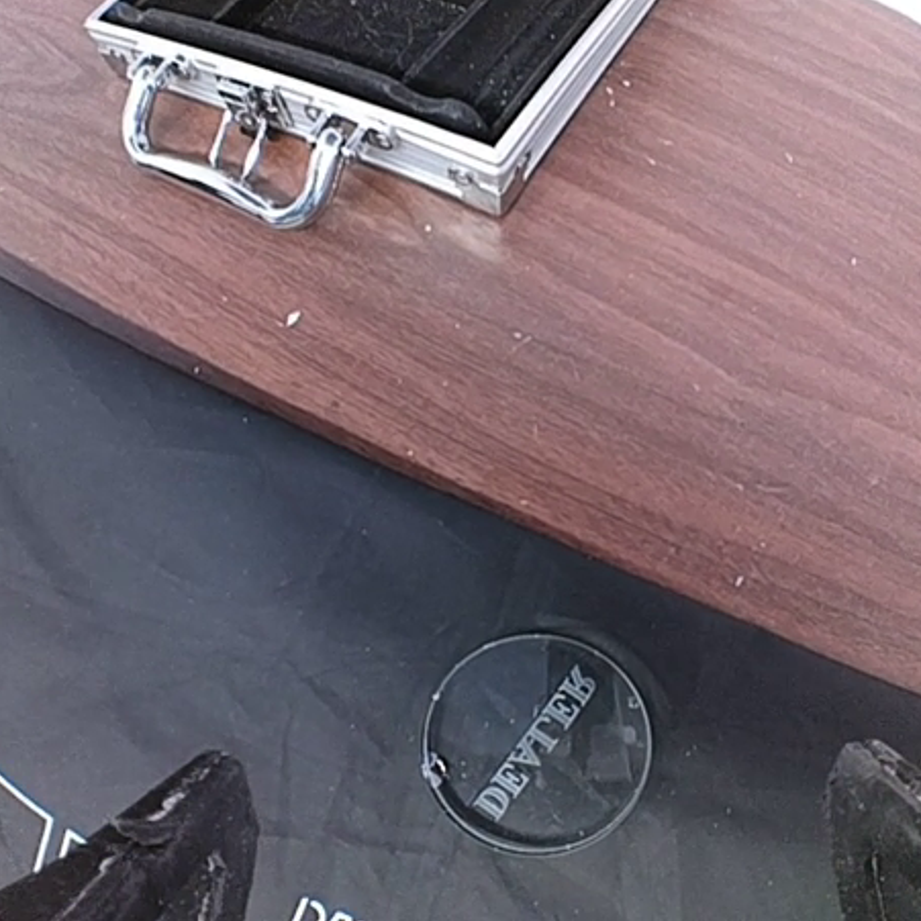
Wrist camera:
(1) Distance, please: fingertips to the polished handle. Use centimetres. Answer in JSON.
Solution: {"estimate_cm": 26.7}
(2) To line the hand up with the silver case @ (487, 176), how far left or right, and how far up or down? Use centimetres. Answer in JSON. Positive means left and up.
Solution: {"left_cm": 1.5, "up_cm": 7.7}
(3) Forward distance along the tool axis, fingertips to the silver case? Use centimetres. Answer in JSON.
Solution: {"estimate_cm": 15.3}
